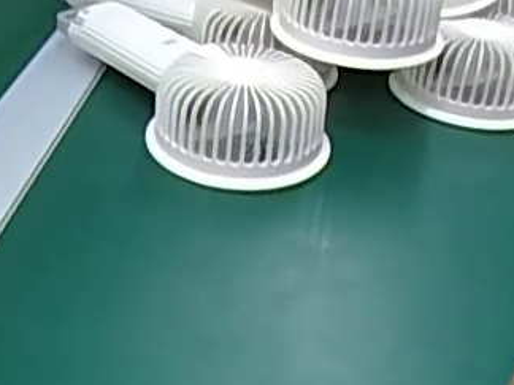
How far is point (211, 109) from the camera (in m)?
0.465
